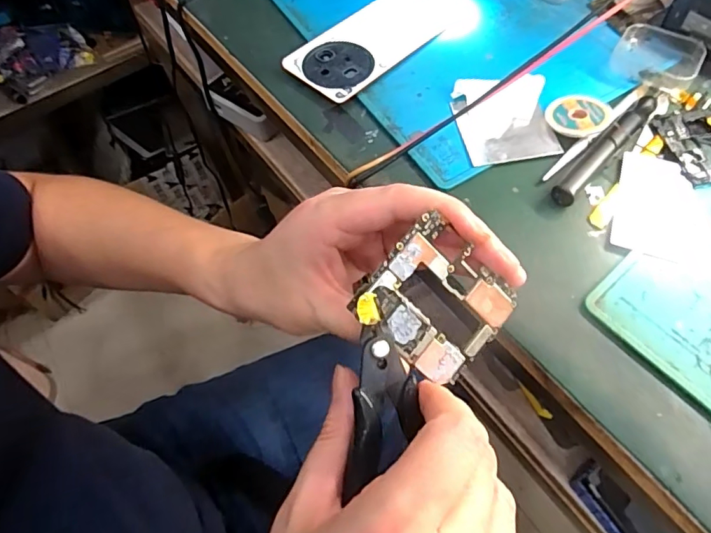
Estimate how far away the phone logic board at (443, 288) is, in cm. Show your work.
Edges: (468, 244), (373, 350)
Actual span across the line of sight ≈ 6.3 cm
Span in pixels = √((468 - 373)² + (350 - 244)²) = 142 px
Focal length ≈ 500 px
Distance = focal length · actual span / span in pixels = 500 · 6.3 / 142 = 22.2 cm
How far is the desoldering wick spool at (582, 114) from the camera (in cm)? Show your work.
Edges: (544, 116), (612, 116)
Actual span across the line of sight ≈ 5.1 cm
Span in pixels = 612 - 544 = 68 px
Distance = focal length · actual span / span in pixels = 500 · 5.1 / 68 = 37.5 cm
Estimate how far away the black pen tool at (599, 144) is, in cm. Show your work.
Edges: (657, 95), (553, 201)
Actual span across the line of sight ≈ 10.6 cm
Span in pixels = √((657 - 553)² + (201 - 95)²) = 148 px
Distance = focal length · actual span / span in pixels = 500 · 10.6 / 148 = 35.8 cm
